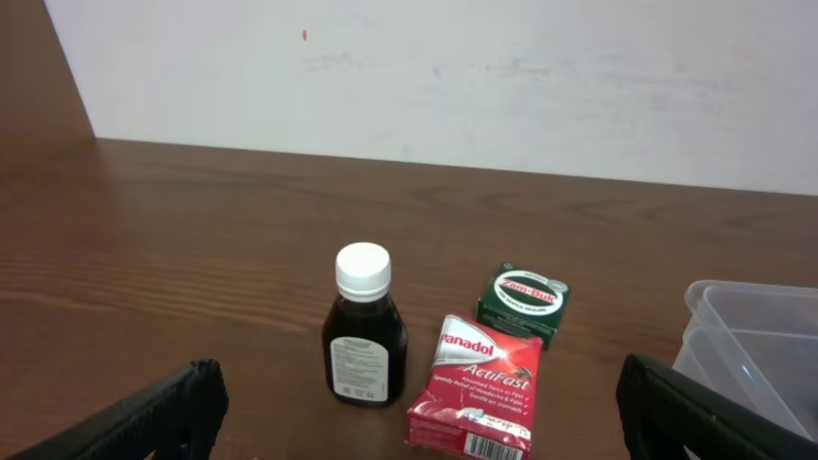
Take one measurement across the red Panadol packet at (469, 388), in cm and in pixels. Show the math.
Physical size ≈ 6.2 cm
Endpoints: (430, 379), (534, 403)
Apparent size = sqrt((534 - 430)^2 + (403 - 379)^2) = 107 px
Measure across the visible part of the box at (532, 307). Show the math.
Physical size ≈ 6.1 cm
Endpoints: (486, 289), (561, 318)
Apparent size = sqrt((561 - 486)^2 + (318 - 289)^2) = 80 px
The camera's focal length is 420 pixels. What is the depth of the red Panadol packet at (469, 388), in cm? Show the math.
Distance from the camera = focal length * physical size / apparent size = 420 * 6.2 / 107 = 24.3 cm
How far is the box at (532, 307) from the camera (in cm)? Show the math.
Distance from the camera = focal length * physical size / apparent size = 420 * 6.1 / 80 = 32.0 cm
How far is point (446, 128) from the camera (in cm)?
58.5
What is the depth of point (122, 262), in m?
0.391
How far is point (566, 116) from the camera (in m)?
0.559
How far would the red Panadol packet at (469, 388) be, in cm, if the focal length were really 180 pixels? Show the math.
Distance from the camera = focal length * physical size / apparent size = 180 * 6.2 / 107 = 10.4 cm
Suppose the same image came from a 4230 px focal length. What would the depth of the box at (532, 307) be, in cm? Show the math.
Distance from the camera = focal length * physical size / apparent size = 4230 * 6.1 / 80 = 322.5 cm
